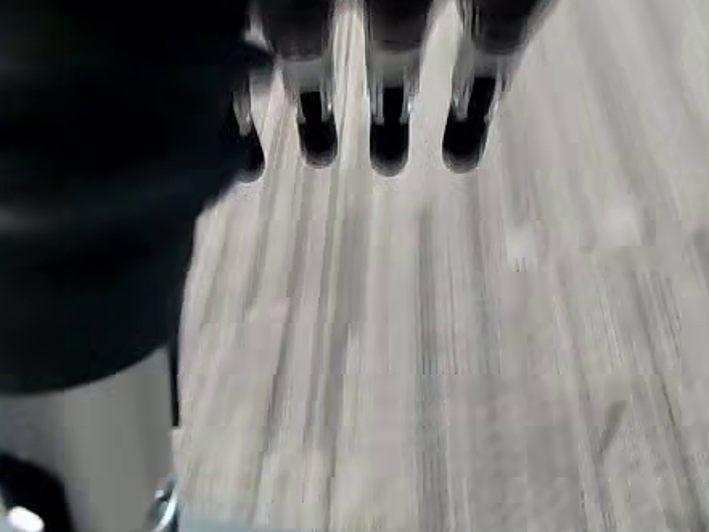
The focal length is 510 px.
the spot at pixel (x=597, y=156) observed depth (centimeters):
59.2
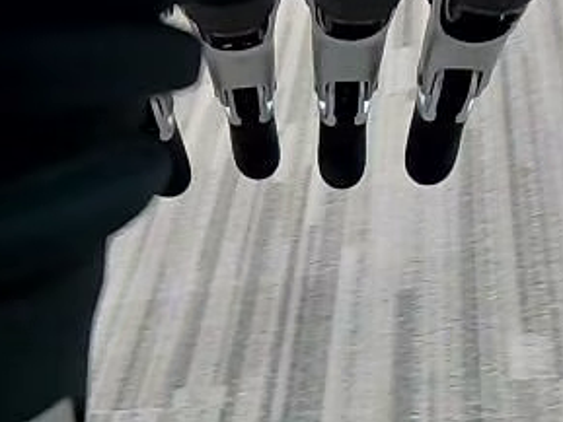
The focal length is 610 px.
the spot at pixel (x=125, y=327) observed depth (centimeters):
78.7
